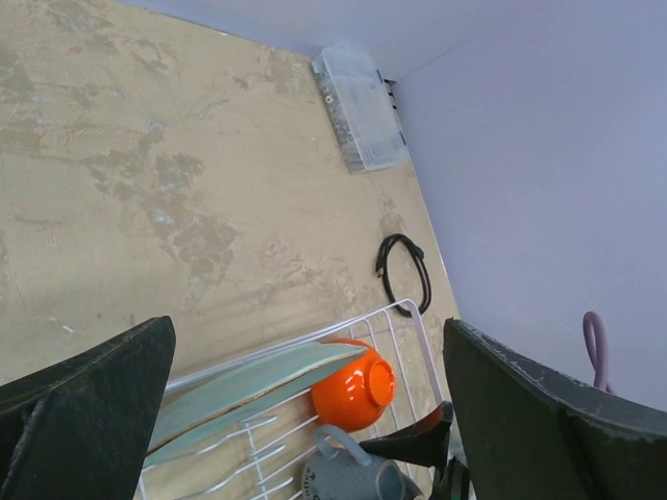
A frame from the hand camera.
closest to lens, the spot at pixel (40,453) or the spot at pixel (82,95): The spot at pixel (40,453).
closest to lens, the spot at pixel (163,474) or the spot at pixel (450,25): The spot at pixel (163,474).
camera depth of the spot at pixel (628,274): 760 millimetres.
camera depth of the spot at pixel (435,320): 806 millimetres.
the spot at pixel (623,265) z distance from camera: 764 millimetres.
